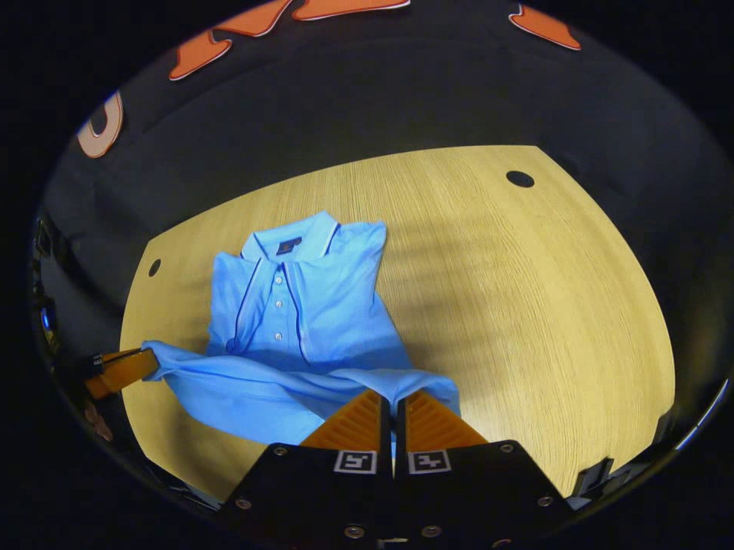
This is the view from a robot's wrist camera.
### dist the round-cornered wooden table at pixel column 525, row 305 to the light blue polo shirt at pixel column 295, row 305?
Approximately 27 centimeters.

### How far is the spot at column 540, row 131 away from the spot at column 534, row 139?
Approximately 4 centimeters.

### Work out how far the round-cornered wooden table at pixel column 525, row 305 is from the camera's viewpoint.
Approximately 23 centimeters.

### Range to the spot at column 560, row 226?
Approximately 28 centimeters.

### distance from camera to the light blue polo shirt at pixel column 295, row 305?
Approximately 28 centimeters.

